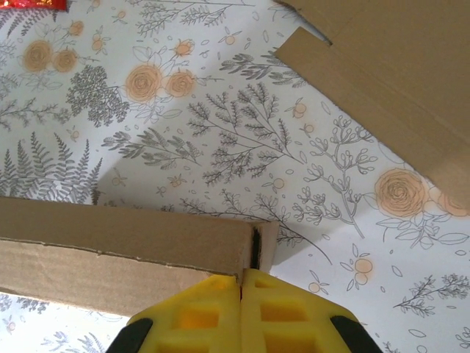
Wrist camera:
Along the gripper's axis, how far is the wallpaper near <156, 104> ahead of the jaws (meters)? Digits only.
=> 0.221
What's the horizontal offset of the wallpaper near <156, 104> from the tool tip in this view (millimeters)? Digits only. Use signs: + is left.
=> 81
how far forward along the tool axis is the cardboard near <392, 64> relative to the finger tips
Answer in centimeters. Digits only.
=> 18.3
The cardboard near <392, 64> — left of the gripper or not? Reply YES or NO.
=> NO.
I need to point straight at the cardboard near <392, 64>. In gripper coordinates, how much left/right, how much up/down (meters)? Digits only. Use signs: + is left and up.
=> -0.130, 0.056
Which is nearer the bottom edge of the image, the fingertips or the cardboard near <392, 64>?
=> The fingertips.
